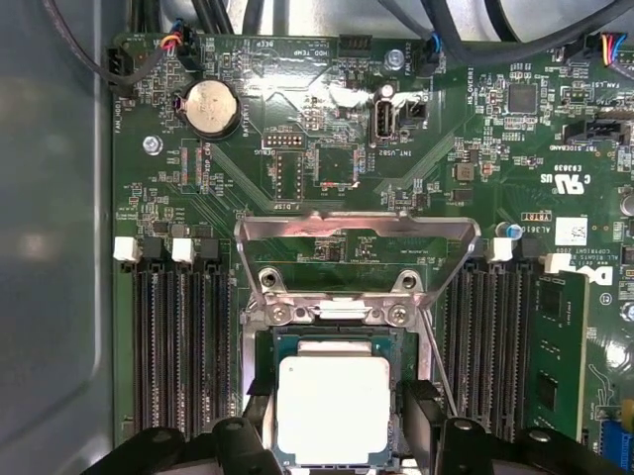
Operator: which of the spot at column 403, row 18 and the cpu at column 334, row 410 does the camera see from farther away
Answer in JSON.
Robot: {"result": "spot at column 403, row 18"}
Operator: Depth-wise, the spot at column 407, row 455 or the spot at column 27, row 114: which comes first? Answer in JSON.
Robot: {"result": "spot at column 27, row 114"}
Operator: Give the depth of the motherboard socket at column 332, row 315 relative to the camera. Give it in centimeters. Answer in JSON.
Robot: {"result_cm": 15.3}
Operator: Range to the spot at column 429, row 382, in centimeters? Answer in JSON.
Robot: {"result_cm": 14.0}
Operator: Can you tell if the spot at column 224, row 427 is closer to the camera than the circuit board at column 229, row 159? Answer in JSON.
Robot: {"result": true}
